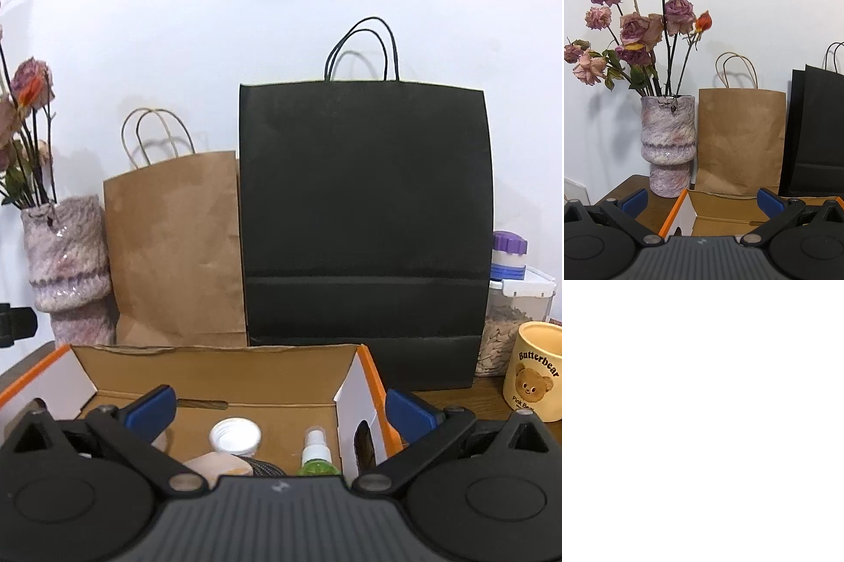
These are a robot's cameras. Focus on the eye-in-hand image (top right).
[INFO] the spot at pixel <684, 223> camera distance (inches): 10.5
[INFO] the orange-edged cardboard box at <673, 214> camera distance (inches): 9.4
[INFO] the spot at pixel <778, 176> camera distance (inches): 14.3
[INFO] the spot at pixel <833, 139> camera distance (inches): 11.1
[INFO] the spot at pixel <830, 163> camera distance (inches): 11.4
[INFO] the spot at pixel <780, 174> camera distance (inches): 14.2
